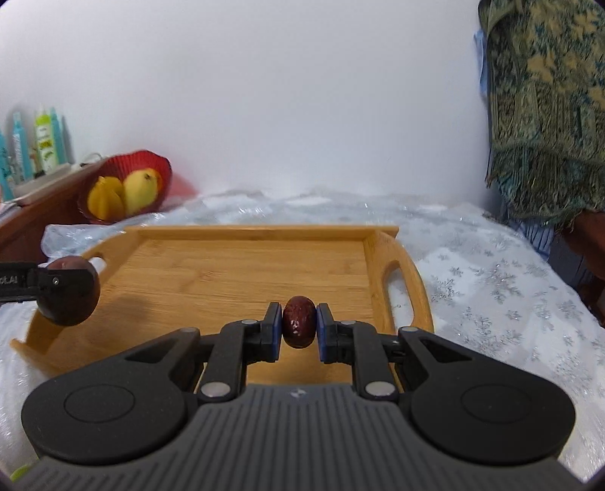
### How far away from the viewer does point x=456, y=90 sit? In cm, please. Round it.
48

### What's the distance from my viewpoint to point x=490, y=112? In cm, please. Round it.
46

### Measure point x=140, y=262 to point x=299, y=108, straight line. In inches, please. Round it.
17

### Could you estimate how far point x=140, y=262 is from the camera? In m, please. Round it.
0.32

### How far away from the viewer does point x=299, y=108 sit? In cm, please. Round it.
55

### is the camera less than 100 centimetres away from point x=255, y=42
yes

